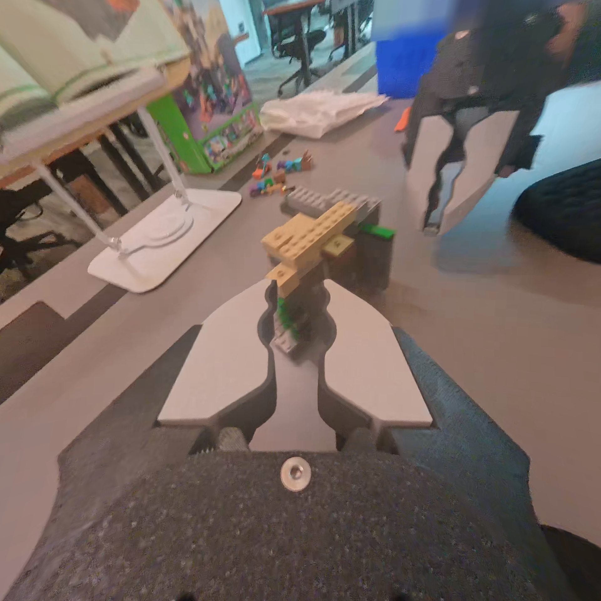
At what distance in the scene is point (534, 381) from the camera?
177mm

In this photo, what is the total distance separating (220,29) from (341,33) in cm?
421.8

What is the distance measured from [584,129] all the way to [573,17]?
22.9 centimetres

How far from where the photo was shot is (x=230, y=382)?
72mm

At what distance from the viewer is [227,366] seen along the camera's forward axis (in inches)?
3.00

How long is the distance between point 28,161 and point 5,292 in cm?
230.8

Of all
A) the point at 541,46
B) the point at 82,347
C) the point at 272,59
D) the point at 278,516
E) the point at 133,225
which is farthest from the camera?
the point at 272,59

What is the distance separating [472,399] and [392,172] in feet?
1.075

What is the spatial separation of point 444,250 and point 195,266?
303mm

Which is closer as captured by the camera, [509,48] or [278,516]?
[278,516]

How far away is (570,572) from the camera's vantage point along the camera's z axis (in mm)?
114

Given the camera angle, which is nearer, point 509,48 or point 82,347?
point 509,48

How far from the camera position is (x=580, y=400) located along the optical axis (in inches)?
6.51

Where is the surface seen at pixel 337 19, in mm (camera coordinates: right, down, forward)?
(456, -3450, 3096)

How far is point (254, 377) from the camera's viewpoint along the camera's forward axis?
73 mm

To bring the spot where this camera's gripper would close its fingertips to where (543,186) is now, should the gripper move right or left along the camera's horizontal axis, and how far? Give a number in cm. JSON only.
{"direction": "right", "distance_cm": 25.7}

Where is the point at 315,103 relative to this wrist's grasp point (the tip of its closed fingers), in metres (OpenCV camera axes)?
(0.030, -0.381, 0.357)

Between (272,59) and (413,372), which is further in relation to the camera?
(272,59)

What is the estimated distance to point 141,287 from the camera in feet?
1.081

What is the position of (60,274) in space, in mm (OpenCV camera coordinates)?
(-378, -41, 398)

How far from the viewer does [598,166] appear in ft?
0.864

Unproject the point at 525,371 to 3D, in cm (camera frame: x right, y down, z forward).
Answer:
(16.3, 5.1, 18.2)

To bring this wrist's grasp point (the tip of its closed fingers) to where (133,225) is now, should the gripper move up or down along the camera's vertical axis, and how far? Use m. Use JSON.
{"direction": "up", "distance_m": 0.123}

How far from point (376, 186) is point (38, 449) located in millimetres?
474

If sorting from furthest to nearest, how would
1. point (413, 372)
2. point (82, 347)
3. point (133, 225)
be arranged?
point (133, 225) > point (82, 347) > point (413, 372)

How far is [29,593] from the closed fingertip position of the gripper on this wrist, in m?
0.125

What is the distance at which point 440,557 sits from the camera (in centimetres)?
4.0
